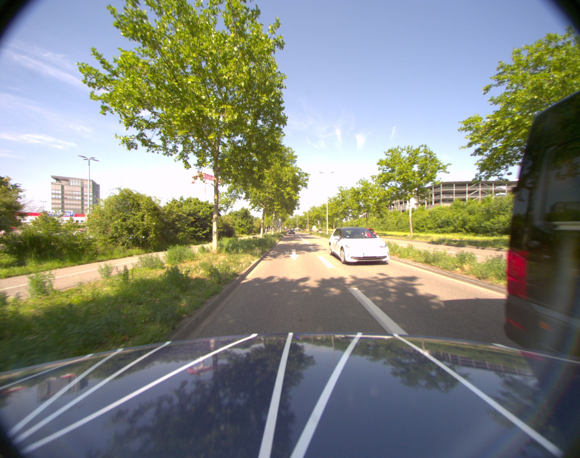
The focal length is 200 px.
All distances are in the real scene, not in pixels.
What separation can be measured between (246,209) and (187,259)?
124ft

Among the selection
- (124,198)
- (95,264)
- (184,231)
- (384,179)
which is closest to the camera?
(95,264)

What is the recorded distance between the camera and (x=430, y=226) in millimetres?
38199

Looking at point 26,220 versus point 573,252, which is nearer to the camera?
point 573,252

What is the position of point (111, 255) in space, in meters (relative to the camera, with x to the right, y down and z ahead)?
(-10.12, 1.37, 11.49)

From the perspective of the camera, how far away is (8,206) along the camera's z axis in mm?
7492

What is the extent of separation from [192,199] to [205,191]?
50733 millimetres

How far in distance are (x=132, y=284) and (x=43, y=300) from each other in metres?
1.52

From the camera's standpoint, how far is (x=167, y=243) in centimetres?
1851

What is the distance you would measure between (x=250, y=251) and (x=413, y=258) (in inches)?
283

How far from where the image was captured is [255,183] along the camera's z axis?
37.7 ft

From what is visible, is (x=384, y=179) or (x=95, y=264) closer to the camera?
(x=95, y=264)

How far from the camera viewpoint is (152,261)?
7.54 m

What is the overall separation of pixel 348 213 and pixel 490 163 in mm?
45969

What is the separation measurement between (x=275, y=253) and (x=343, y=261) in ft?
19.9

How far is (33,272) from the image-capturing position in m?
7.65

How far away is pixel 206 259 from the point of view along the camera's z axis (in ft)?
29.6

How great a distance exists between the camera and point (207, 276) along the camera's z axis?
247 inches

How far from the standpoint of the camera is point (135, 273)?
7.10m

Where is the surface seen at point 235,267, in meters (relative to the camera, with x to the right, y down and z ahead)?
(-2.12, 1.36, 7.71)

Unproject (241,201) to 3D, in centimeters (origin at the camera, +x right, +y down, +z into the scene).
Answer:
(-587, -354, 2393)

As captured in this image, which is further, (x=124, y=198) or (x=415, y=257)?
(x=124, y=198)

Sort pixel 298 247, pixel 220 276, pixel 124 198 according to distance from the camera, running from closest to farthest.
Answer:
pixel 220 276 < pixel 124 198 < pixel 298 247
